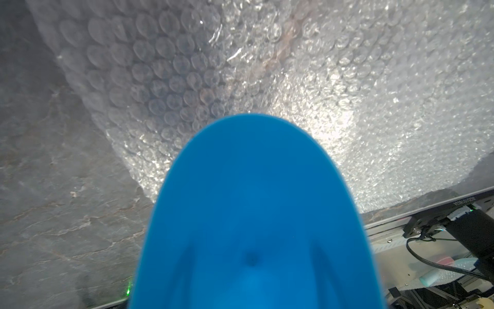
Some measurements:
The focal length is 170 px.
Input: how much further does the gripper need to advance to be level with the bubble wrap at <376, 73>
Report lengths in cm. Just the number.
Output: 8.2
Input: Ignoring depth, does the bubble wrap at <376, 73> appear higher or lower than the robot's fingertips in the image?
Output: higher
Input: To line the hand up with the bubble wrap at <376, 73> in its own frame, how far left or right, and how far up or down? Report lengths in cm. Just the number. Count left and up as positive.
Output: [-9.8, 7.9]
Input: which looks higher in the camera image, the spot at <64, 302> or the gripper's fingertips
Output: the gripper's fingertips
